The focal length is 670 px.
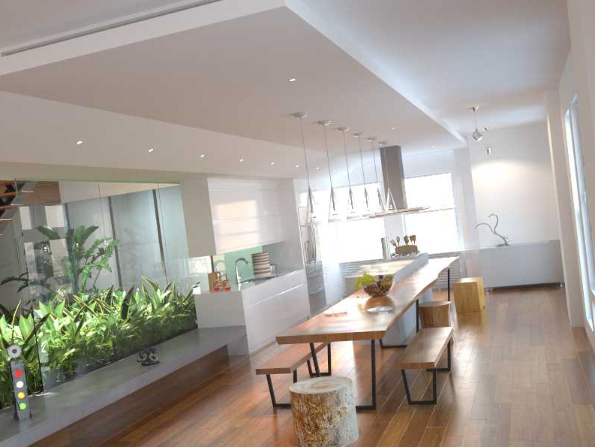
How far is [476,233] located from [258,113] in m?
7.64

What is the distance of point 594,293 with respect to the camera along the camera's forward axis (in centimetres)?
585

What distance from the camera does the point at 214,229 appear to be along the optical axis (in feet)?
27.6

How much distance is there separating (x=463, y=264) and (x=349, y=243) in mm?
2221

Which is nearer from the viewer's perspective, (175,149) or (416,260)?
(175,149)

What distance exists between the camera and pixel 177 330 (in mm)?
8046

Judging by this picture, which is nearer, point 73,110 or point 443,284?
point 73,110

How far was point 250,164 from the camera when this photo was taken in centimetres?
834

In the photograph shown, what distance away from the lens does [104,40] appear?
3.18 metres

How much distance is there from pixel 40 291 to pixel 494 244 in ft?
26.8

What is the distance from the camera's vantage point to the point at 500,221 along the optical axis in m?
11.6

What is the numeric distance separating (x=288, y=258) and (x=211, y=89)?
21.5 ft

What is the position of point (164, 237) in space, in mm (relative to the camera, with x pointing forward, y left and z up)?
(8018, 1609, -173)

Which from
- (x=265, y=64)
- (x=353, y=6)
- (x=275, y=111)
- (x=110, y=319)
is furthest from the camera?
(x=110, y=319)

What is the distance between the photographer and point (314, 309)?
430 inches

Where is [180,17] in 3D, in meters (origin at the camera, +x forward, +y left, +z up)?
(3.05, 0.53, 0.94)

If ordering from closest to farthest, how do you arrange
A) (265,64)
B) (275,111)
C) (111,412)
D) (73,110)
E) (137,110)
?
(265,64)
(73,110)
(137,110)
(275,111)
(111,412)

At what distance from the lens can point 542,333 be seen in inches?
295

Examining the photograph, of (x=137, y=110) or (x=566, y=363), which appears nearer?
(x=137, y=110)

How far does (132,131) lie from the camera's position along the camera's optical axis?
527 cm

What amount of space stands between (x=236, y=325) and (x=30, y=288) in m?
3.11

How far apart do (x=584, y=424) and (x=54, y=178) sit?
4887 mm

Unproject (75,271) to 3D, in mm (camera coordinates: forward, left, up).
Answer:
(6366, 2146, -464)
